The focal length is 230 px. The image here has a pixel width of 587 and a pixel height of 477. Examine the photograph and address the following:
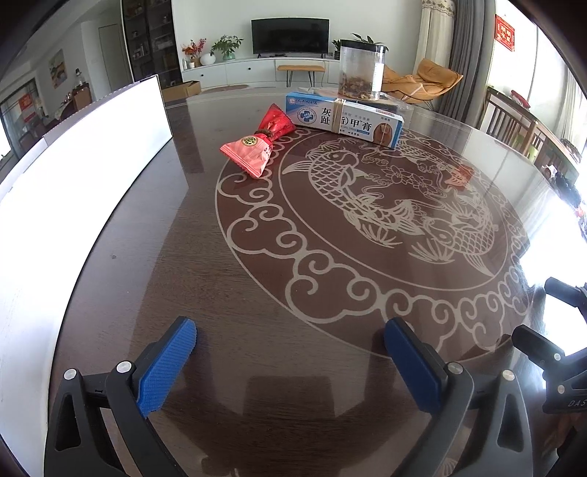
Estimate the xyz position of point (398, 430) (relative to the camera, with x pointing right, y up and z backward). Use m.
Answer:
(0.058, -0.092, -0.080)

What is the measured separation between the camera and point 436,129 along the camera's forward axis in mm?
309

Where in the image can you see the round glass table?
(220, 294)

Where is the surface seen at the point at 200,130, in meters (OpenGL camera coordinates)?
(-0.126, 0.178, -0.272)

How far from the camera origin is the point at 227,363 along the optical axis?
0.11 metres

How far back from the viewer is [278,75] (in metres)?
2.02

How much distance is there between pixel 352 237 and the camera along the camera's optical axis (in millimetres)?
153

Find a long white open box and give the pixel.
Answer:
(73, 154)

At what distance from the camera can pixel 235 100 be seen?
13.98 inches

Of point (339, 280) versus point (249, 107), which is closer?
point (339, 280)

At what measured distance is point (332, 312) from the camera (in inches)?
4.82

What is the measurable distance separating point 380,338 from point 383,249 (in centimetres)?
6.3

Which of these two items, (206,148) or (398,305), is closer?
(398,305)

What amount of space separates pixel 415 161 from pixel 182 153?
0.28 metres

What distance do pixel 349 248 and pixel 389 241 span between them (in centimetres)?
3.3

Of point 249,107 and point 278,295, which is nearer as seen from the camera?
point 278,295

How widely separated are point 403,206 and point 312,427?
0.582ft

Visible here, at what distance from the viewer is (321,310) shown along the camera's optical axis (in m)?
0.12

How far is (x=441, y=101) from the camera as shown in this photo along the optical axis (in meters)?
1.67
